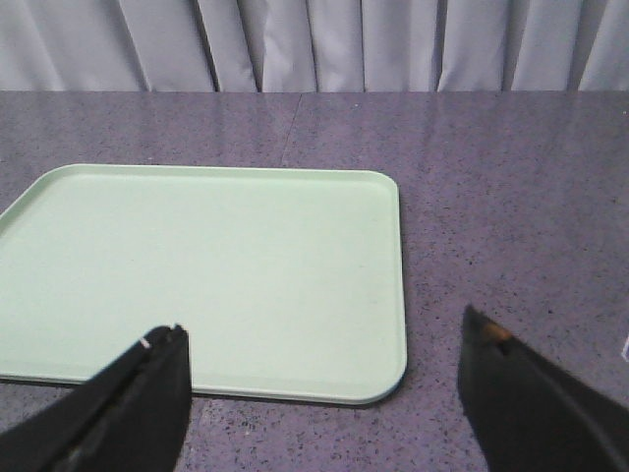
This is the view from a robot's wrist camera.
Robot, how far forward along the tool axis is the tray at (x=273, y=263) from your fingertips?
Options: 14.7 centimetres | 26.9 centimetres | 8.0 centimetres | 49.3 centimetres

26.9 centimetres

In which lateral direction, left or right, does the tray sit relative to the gripper?
Options: right | left

left

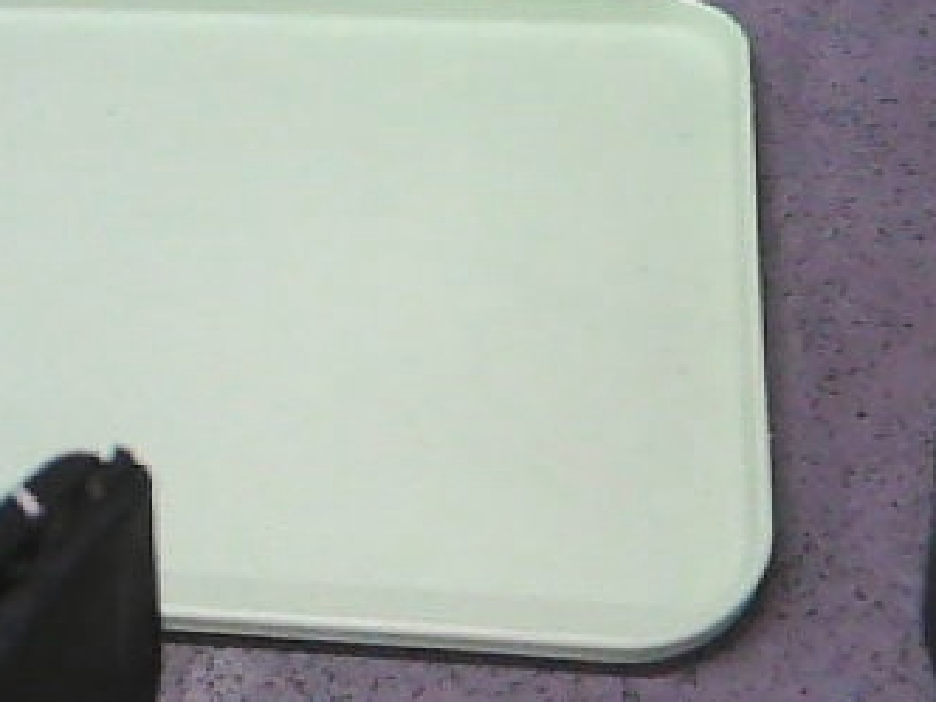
Robot, how far forward along the tool axis is the tray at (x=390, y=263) from your fingertips?
Options: 7.4 centimetres | 26.8 centimetres | 14.0 centimetres

26.8 centimetres

In which lateral direction, left or right, does the tray sit relative to the gripper?
Options: left | right

left

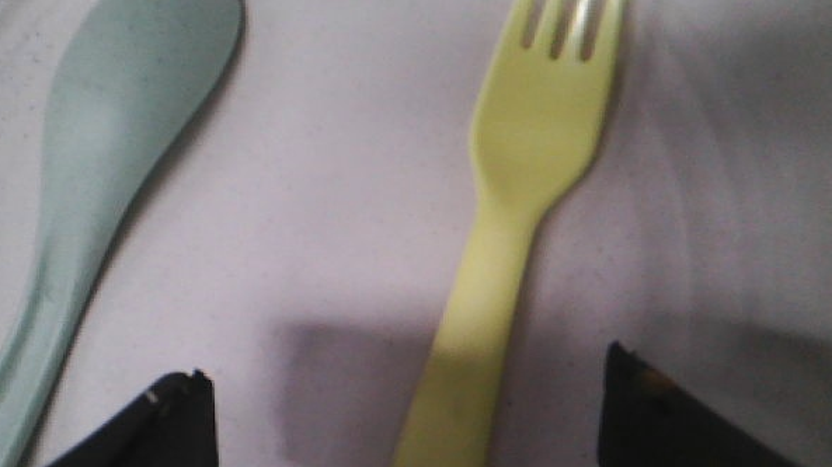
Robot, how far forward along the tool axis is the plate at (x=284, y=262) from your fingertips?
Options: 4.5 centimetres | 7.2 centimetres

4.5 centimetres

In which lateral direction, left or right, does the plate sit relative to the gripper?
Options: left | right

left

